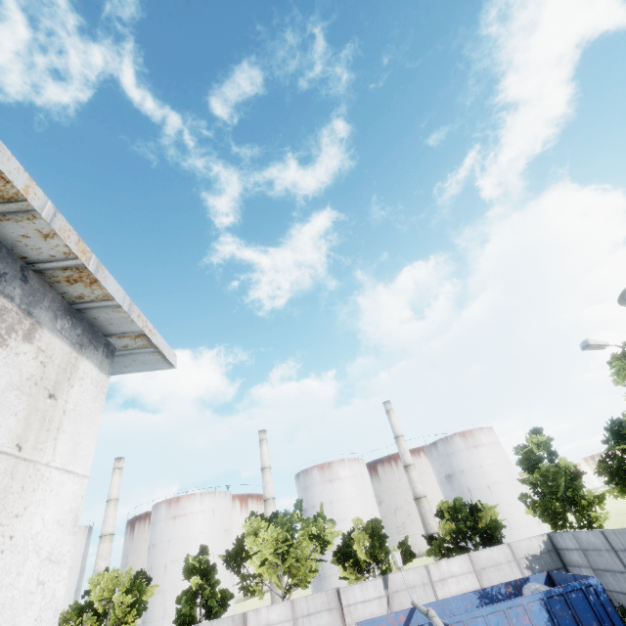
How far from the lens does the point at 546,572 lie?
18422 mm

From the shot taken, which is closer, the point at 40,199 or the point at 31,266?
the point at 40,199

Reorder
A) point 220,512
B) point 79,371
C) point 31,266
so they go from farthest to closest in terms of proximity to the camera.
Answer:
point 220,512
point 79,371
point 31,266

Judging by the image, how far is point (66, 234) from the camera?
229cm

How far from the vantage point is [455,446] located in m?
53.7

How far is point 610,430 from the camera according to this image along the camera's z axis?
2067 cm

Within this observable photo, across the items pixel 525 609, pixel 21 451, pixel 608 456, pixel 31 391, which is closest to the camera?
pixel 21 451

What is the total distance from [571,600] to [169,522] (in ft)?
171

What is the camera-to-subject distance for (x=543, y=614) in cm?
1438

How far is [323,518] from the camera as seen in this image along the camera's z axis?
27.1m

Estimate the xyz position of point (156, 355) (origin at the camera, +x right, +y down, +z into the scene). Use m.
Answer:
(-1.79, 0.49, 3.59)

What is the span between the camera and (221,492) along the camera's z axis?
2121 inches

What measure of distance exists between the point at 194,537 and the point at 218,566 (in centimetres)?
568

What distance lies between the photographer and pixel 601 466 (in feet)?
60.5

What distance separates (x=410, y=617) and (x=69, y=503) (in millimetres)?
23069

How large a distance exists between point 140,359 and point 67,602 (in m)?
71.7

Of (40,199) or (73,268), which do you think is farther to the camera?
(73,268)

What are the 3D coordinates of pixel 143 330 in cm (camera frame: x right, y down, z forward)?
(-173, 17, 320)

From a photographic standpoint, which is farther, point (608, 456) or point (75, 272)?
point (608, 456)

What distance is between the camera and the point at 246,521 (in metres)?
25.1

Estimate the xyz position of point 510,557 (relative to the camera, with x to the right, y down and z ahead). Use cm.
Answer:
(1330, 1647, 2112)

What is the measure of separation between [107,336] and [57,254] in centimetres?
112

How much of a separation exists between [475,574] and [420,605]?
6780 mm
